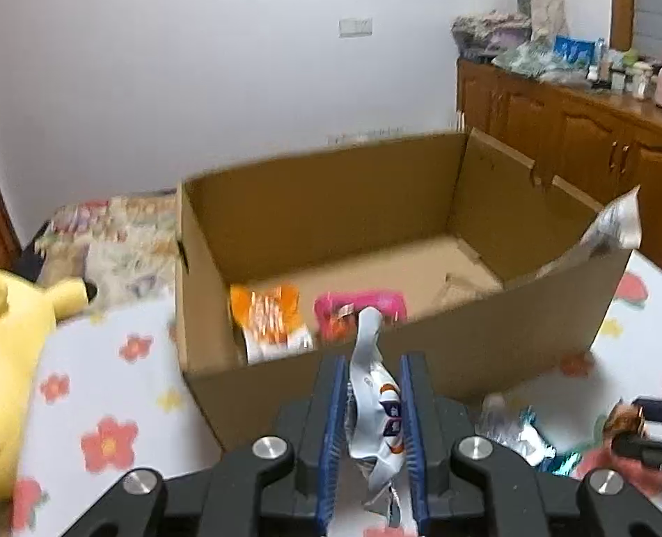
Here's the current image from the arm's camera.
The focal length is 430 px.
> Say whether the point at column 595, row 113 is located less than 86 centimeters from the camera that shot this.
nope
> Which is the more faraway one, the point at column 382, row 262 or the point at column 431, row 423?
the point at column 382, row 262
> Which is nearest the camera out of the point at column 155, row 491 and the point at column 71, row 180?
the point at column 155, row 491
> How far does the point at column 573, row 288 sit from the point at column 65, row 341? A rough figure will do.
~46 centimeters
